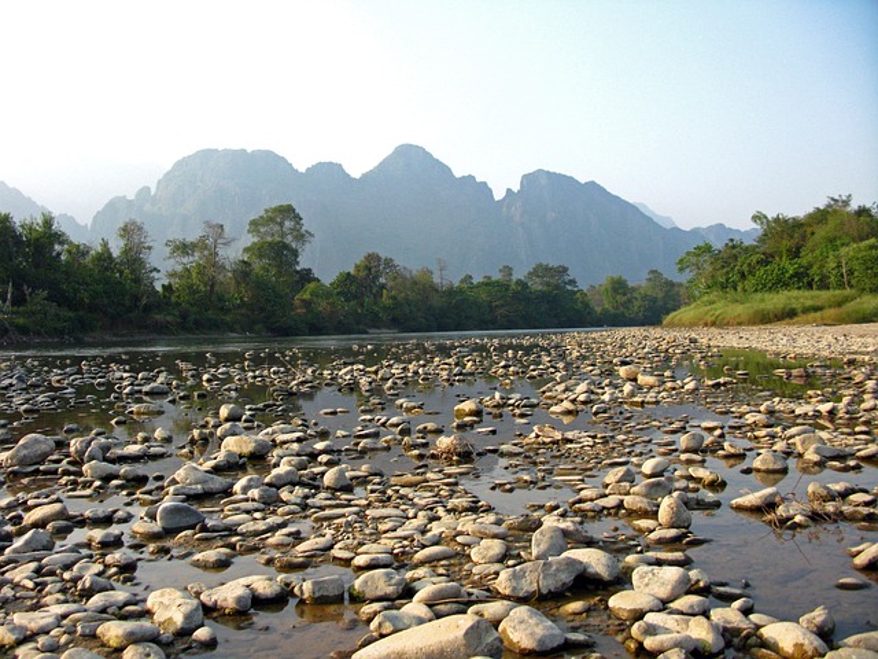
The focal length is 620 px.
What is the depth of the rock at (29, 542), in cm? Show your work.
Edge pixels: (5, 549), (54, 544)
Physical span ≈ 36.0 cm
Apparent span = √((54 − 5)² + (549 − 544)²) = 49 px
Depth = focal length × physical span ÷ apparent span = 620 × 36.0 ÷ 49 = 455.5 cm
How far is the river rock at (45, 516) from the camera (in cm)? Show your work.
Edge pixels: (23, 524), (66, 507)
Physical span ≈ 39.1 cm
Apparent span = √((66 − 23)² + (524 − 507)²) = 46 px
Depth = focal length × physical span ÷ apparent span = 620 × 39.1 ÷ 46 = 527.0 cm
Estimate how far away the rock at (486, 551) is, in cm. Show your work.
Edge pixels: (469, 553), (507, 550)
Physical span ≈ 26.0 cm
Apparent span = √((507 − 469)² + (553 − 550)²) = 38 px
Depth = focal length × physical span ÷ apparent span = 620 × 26.0 ÷ 38 = 424.2 cm
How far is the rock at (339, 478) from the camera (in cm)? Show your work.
Edge pixels: (322, 483), (352, 483)
Physical span ≈ 30.2 cm
Apparent span = 352 − 322 = 30 px
Depth = focal length × physical span ÷ apparent span = 620 × 30.2 ÷ 30 = 624.1 cm
